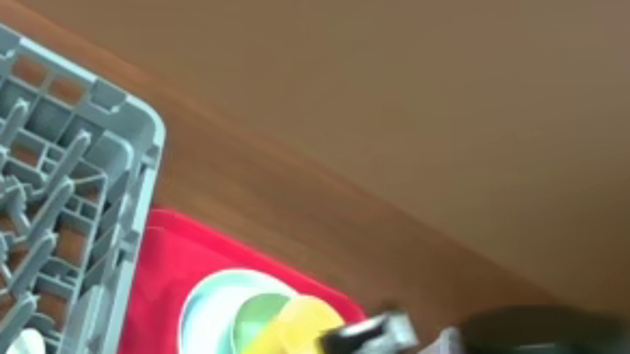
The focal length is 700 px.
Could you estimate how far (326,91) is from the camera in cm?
80.0

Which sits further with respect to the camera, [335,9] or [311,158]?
[311,158]

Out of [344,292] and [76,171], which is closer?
[76,171]

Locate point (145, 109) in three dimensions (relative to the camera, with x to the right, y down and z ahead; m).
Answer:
(-0.142, -0.056, 0.580)

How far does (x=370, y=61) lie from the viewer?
77.3cm

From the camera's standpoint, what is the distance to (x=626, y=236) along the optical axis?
0.975 meters

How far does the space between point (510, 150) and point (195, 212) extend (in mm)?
392

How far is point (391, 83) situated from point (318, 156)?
134 millimetres

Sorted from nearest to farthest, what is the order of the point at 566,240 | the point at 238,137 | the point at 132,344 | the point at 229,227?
the point at 132,344
the point at 229,227
the point at 238,137
the point at 566,240

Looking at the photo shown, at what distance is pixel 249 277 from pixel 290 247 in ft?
0.362

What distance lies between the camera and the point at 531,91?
2.640 ft

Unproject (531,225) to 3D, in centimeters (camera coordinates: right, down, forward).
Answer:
(28.5, 6.7, 96.1)

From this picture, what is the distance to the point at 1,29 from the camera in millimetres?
532

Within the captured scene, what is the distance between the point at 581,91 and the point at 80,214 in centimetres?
54.9

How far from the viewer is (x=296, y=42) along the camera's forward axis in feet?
2.474

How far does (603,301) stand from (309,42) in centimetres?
63.4

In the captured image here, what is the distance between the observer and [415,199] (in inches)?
36.35

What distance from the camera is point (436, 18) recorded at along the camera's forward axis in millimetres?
737

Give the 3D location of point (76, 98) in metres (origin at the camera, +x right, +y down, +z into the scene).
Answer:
(-0.202, -0.066, 0.583)

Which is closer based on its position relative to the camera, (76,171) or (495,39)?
(76,171)

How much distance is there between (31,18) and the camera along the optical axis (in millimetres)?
712

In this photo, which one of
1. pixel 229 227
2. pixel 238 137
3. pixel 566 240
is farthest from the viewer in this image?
pixel 566 240

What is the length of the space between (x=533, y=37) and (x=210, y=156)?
356 mm
